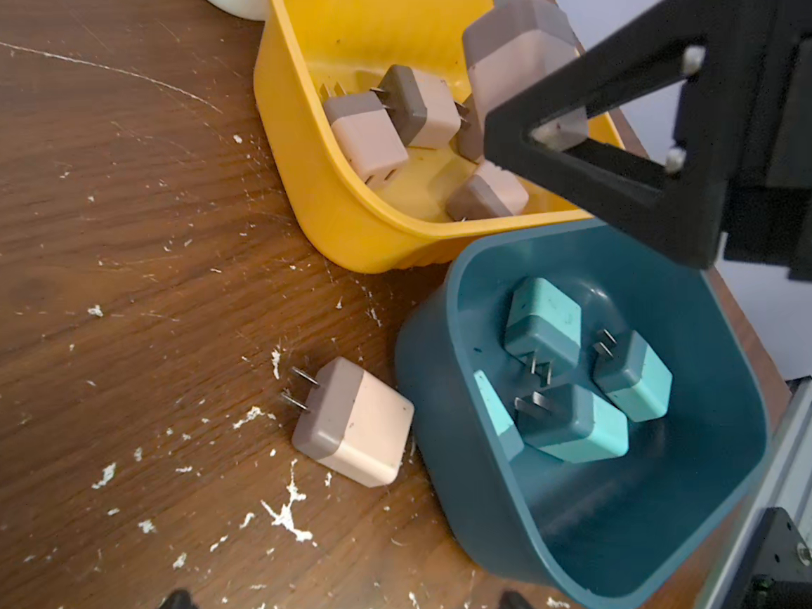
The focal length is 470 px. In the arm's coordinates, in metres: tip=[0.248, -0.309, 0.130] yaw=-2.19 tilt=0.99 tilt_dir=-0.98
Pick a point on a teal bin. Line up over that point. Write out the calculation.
Teal bin: at (439, 457)
Going straight down, the gripper lands at: (205, 583)
Error right in the picture: about 0.097 m
Error up in the picture: about 0.050 m
Picture right, in the arm's axes = (cos(yaw), sin(yaw)) = (cos(-2.19), sin(-2.19)) = (-0.580, -0.814)
Picture up, in the arm's axes = (-sin(yaw), cos(yaw)) = (0.814, -0.580)
Move = error right * picture right + error up * picture up = 0.097 * (-0.580, -0.814) + 0.050 * (0.814, -0.580) = (-0.016, -0.108) m
New position = tip + move = (0.248, -0.309) + (-0.016, -0.108) = (0.232, -0.417) m
Distance to move = sqrt((-0.016)^2 + (-0.108)^2) = 0.109 m
Lined up before the move (within 0.02 m)? 0.109 >= 0.02, so no
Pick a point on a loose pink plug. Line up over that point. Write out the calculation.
Loose pink plug: at (355, 423)
Going straight down, the gripper lands at: (205, 583)
Error right in the picture: about 0.052 m
Error up in the picture: about 0.059 m
Picture right, in the arm's axes = (cos(yaw), sin(yaw)) = (cos(-2.19), sin(-2.19)) = (-0.580, -0.814)
Picture up, in the arm's axes = (-sin(yaw), cos(yaw)) = (0.814, -0.580)
Move = error right * picture right + error up * picture up = 0.052 * (-0.580, -0.814) + 0.059 * (0.814, -0.580) = (0.018, -0.077) m
New position = tip + move = (0.248, -0.309) + (0.018, -0.077) = (0.266, -0.386) m
Distance to move = sqrt(0.018^2 + (-0.077)^2) = 0.079 m
Lined up before the move (within 0.02 m)? 0.079 >= 0.02, so no
